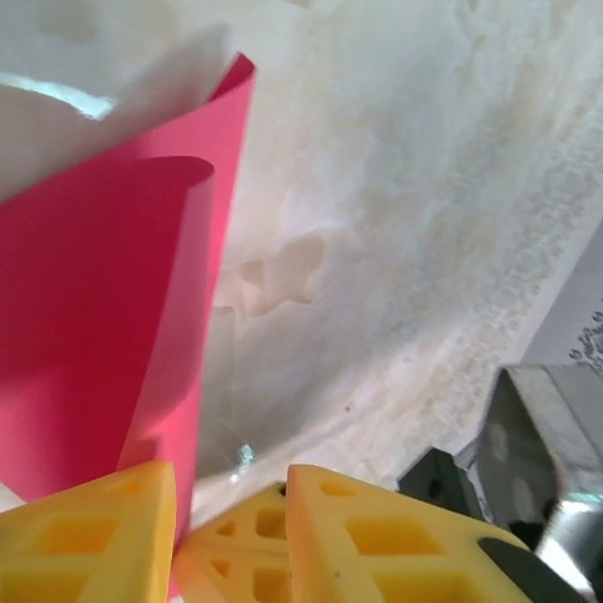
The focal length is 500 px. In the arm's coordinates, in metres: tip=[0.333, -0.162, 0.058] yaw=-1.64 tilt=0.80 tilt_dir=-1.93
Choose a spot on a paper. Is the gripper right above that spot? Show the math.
Paper: at (42, 332)
Where the gripper would land: (119, 381)
Gap right in the picture ≈ -0.012 m
Gap up in the picture ≈ 0.019 m
Picture right, in the arm's axes = (cos(yaw), sin(yaw)) = (cos(-1.64), sin(-1.64)) = (-0.069, -0.998)
Picture up, in the arm's axes = (-sin(yaw), cos(yaw)) = (0.998, -0.069)
Move = gap right × picture right + gap up × picture up = -0.012 × (-0.069, -0.998) + 0.019 × (0.998, -0.069) = (0.020, 0.011) m
Target = tip + move = (0.333, -0.162) + (0.020, 0.011) = (0.353, -0.151) m
Distance to move = √(0.020² + 0.011²) = 0.023 m
Lined up (within 0.02 m)? 0.023 ≥ 0.02, so no
